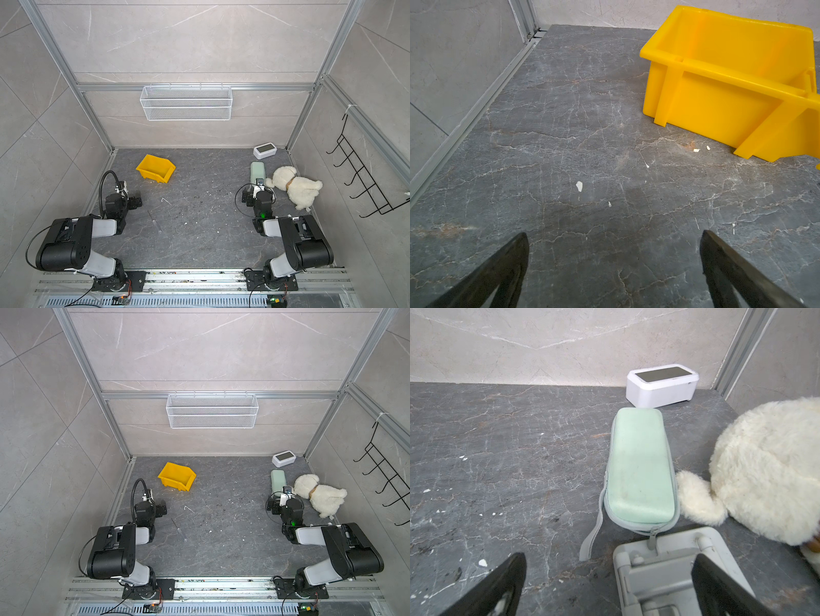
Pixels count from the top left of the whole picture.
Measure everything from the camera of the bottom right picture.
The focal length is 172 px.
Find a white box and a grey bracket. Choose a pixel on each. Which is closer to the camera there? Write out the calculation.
White box: pixel (662, 388), depth ≈ 30.6 cm
Grey bracket: pixel (667, 564), depth ≈ 14.0 cm
Depths: 14.0 < 30.6
Closer: grey bracket
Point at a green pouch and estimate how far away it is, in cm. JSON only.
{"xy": [640, 468], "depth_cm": 19.3}
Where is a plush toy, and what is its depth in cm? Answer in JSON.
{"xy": [787, 473], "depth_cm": 13.7}
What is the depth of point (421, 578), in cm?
14.9
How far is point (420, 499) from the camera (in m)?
0.196
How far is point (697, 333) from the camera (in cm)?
38.5
